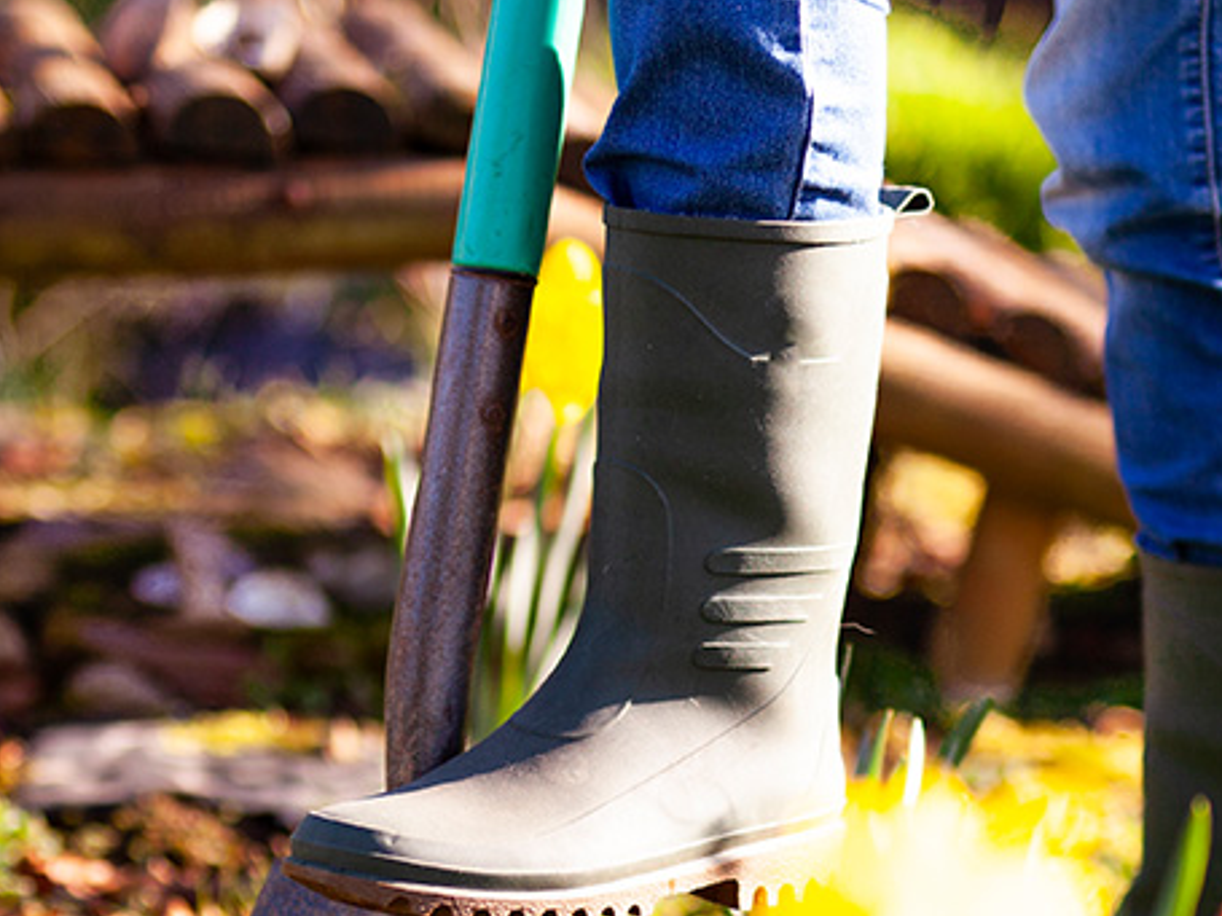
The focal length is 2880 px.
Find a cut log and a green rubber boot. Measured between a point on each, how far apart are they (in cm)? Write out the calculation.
Cut log: pixel (1083, 487), depth ~ 194.8 cm
Green rubber boot: pixel (670, 603), depth ~ 115.5 cm
Offset in the image plane ~ 38.3 cm
Depth offset = 194.8 - 115.5 = 79.3 cm
Distance = sqrt(offset in the image plane**2 + depth offset**2) = sqrt(38.3**2 + 79.3**2) = 88.1 cm
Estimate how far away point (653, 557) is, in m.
1.16
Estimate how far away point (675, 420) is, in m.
1.15
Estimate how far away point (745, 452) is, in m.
1.14
